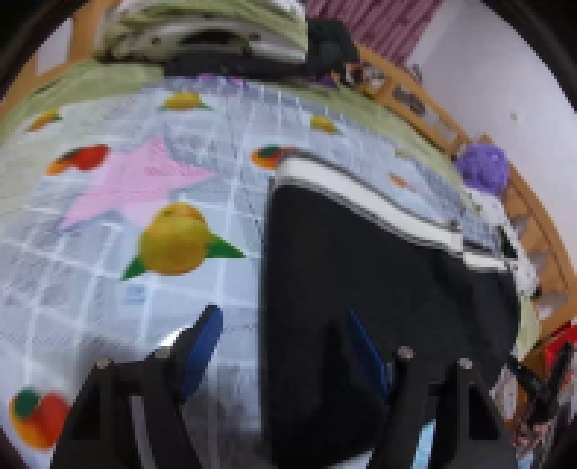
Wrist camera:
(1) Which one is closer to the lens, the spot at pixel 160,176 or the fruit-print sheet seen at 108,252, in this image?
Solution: the fruit-print sheet seen at 108,252
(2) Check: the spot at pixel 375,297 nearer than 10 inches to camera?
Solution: yes
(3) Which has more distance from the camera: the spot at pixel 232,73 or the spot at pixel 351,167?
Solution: the spot at pixel 232,73
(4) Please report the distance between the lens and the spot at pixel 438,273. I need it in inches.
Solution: 8.2 inches
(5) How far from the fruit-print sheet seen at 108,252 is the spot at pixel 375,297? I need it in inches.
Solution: 7.9 inches
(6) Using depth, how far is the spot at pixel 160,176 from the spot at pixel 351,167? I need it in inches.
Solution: 10.2 inches
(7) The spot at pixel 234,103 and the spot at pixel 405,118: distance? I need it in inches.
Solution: 42.6 inches
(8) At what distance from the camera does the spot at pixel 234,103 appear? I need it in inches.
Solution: 11.3 inches
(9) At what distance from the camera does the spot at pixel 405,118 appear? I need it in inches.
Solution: 36.0 inches
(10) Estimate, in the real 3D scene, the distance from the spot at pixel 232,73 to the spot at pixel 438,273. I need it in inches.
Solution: 21.6 inches
